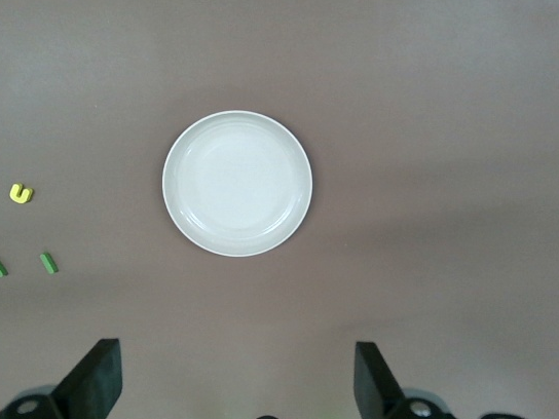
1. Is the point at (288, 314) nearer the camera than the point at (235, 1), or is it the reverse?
the point at (235, 1)
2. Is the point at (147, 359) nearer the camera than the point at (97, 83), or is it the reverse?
the point at (97, 83)
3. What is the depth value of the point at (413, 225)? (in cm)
58.0 cm
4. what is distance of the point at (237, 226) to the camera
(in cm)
56.2 cm
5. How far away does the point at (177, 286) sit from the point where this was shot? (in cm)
58.6 cm
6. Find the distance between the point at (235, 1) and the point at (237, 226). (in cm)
29.2 cm
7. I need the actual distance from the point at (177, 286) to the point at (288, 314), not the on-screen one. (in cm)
17.3 cm
